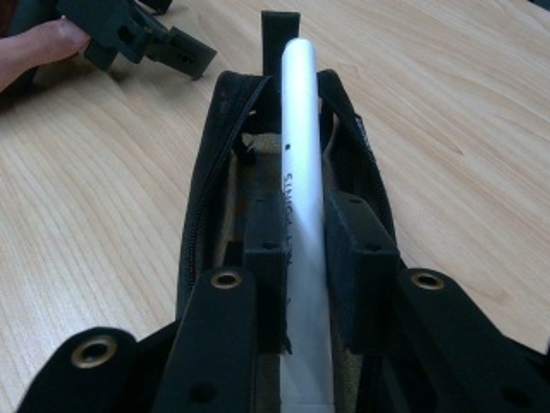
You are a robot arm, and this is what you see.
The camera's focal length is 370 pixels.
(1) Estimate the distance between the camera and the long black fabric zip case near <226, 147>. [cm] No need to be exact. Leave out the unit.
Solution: 14
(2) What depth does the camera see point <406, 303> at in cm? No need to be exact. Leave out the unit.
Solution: 7
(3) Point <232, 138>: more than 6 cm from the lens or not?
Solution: yes
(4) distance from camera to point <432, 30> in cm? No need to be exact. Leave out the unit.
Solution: 31
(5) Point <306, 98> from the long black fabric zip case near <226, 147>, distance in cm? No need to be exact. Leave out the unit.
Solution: 4
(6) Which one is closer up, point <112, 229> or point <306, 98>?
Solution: point <306, 98>
